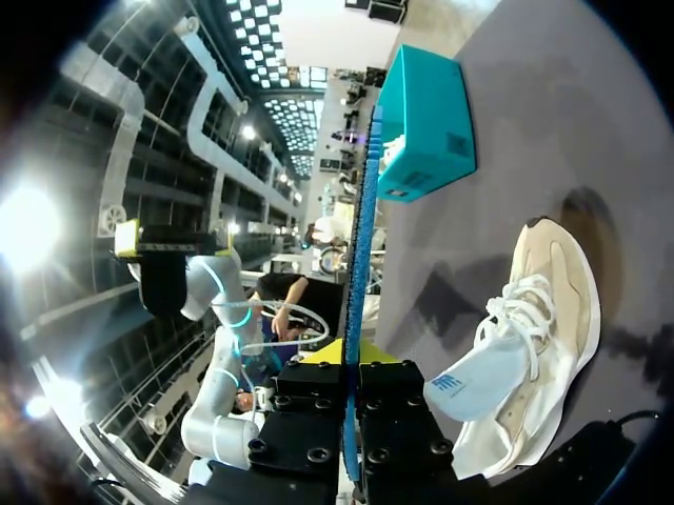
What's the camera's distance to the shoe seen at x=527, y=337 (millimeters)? 122 millimeters
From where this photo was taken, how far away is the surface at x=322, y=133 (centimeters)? 604.8 centimeters
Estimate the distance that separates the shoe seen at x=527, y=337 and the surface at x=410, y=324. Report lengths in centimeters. 48.6 centimeters
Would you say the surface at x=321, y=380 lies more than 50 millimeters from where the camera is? Yes
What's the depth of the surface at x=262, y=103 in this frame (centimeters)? 571.0 centimeters
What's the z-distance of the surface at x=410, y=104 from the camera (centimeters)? 30.1 centimeters
